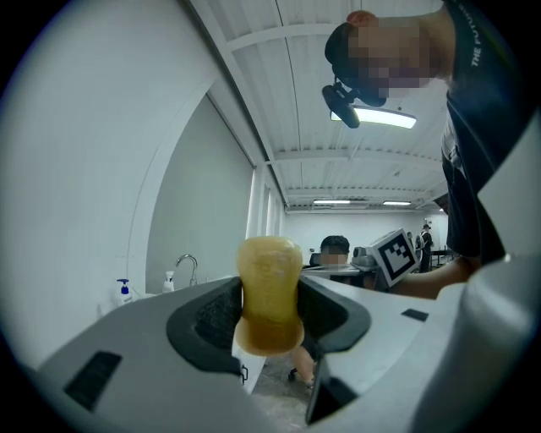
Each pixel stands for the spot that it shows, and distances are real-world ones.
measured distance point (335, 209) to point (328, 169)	215 cm
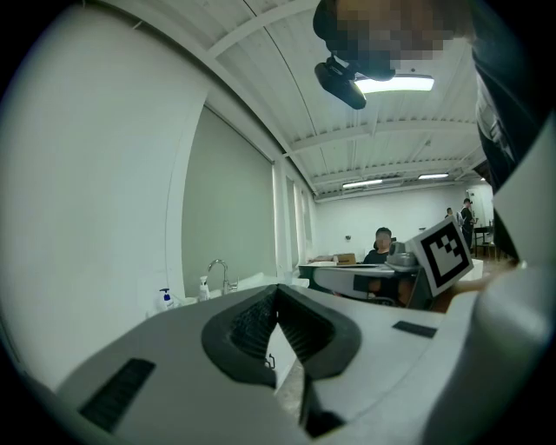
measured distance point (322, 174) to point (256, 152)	233 cm
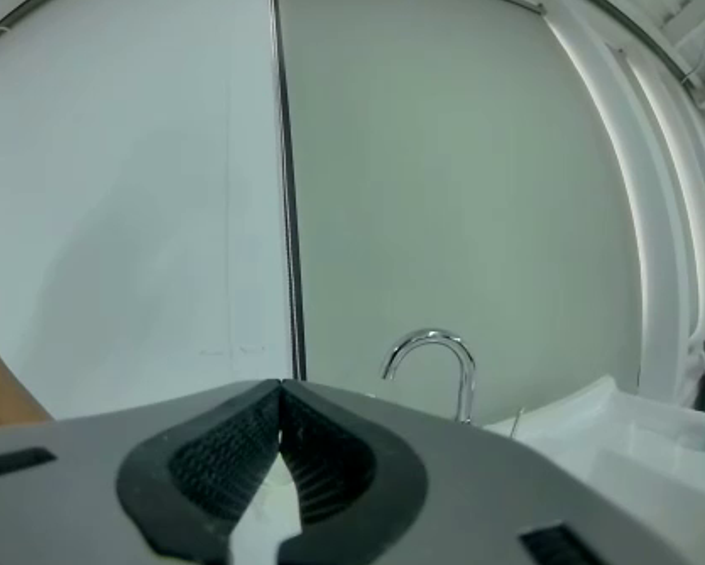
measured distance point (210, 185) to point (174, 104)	23 cm
